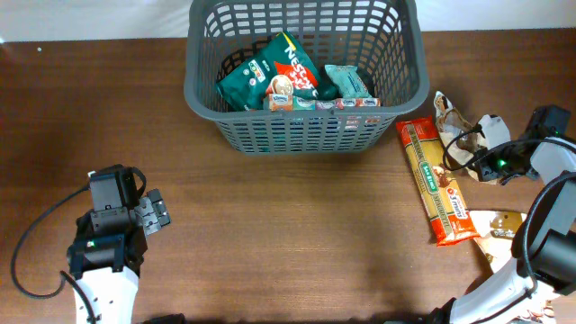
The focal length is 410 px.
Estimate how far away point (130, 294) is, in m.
0.506
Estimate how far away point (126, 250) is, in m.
0.511
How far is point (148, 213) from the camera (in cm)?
69.8
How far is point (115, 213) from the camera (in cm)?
56.3
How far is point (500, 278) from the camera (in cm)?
58.5
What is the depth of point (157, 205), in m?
0.723
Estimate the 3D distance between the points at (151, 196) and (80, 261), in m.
0.233
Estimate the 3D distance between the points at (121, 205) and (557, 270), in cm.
56.5
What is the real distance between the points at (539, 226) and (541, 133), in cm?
25.0
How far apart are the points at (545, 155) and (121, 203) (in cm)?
64.3
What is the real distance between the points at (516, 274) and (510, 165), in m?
0.315
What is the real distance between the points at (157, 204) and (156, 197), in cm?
1.4
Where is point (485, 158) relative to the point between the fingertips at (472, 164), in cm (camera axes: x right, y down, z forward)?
-1.8, -1.2, -10.3
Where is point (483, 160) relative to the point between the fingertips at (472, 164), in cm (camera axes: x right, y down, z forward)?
-2.2, -0.8, -10.4
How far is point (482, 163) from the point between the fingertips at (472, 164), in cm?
10.8
